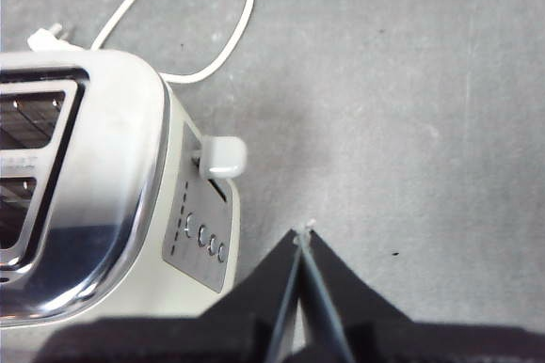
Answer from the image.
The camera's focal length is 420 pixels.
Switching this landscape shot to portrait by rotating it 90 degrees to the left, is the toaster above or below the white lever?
Below.
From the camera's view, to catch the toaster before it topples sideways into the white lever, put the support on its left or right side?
Right.
